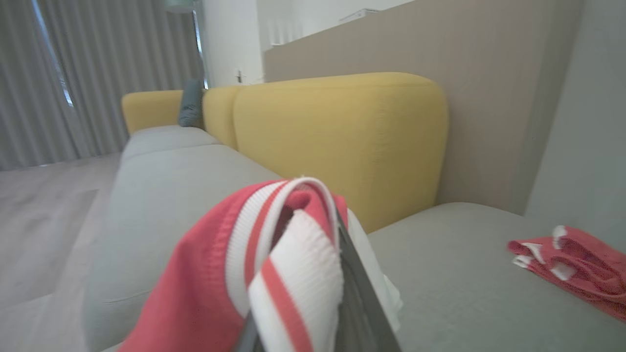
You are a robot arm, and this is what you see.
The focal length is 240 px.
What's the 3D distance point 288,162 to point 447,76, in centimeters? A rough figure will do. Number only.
57
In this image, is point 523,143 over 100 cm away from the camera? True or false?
False.
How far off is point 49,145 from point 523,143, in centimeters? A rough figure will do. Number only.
391
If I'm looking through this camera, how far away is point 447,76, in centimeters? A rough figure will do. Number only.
65
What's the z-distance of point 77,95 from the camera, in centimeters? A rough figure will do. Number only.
250
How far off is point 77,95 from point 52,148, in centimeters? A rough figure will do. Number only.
65
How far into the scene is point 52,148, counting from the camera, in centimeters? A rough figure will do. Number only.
249
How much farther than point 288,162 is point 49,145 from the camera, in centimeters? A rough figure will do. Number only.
156
